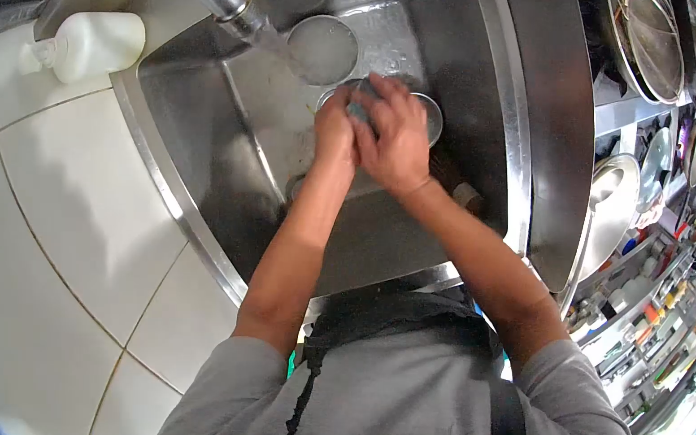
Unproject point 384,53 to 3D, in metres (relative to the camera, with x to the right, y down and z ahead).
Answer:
(0.091, -0.405, 0.593)

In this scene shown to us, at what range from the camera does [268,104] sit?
2.123ft

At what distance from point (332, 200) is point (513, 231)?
0.360 metres

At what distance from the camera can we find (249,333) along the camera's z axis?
313mm

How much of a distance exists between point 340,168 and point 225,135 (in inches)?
13.38

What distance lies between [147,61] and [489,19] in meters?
0.514

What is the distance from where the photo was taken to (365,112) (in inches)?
13.53

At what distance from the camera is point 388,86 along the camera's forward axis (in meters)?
0.342

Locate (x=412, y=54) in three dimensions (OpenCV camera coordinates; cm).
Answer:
(16.4, -40.6, 59.1)

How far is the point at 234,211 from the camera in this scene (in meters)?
0.544

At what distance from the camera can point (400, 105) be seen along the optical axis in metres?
0.337

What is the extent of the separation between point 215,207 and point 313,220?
0.233 meters

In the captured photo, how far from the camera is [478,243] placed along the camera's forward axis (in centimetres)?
31.7

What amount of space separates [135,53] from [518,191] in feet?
2.174

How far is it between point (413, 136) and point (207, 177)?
372mm

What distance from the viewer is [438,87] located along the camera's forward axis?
0.595 m

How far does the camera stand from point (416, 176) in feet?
1.169

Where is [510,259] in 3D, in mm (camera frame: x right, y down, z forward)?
(206, 58, 305)
